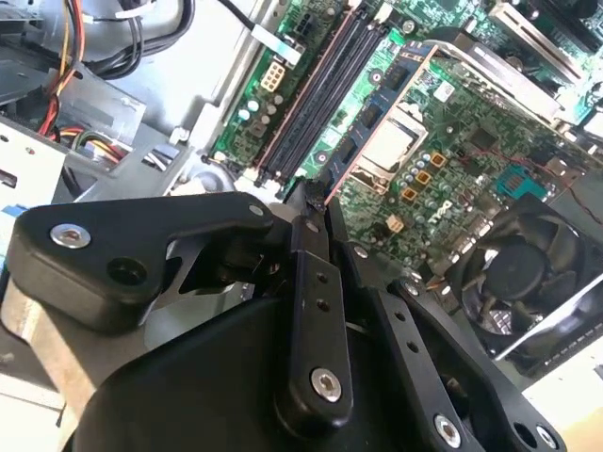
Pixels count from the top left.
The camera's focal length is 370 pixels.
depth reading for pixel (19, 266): 2.5 inches.
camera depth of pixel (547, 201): 11.3 inches.
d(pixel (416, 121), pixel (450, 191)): 2.9 inches.
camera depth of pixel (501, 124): 11.9 inches.
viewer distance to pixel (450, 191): 13.0 inches.
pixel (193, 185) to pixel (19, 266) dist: 9.5 inches.
